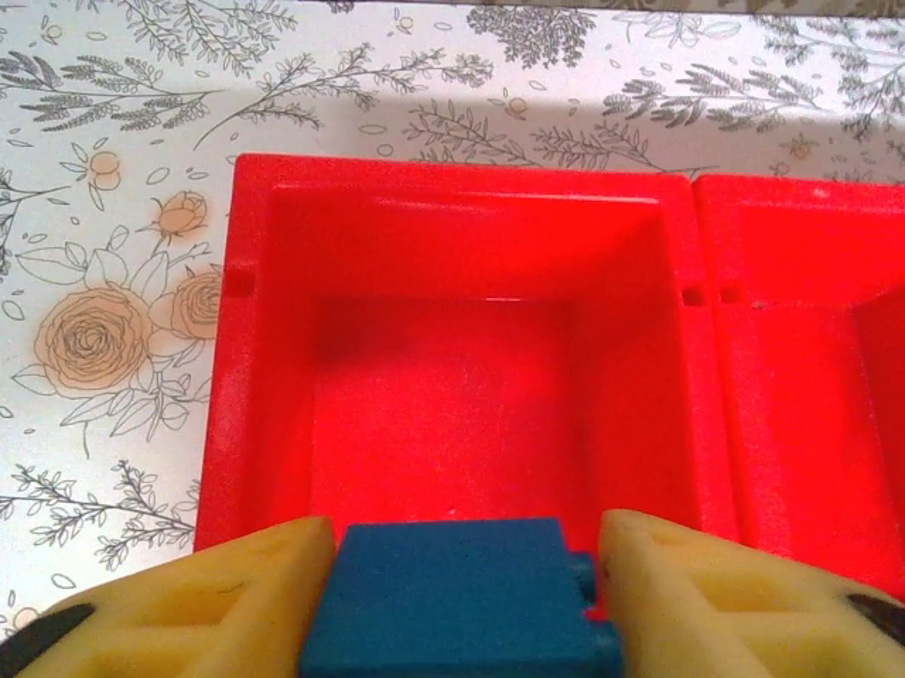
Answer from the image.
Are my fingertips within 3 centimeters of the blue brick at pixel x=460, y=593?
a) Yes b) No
a)
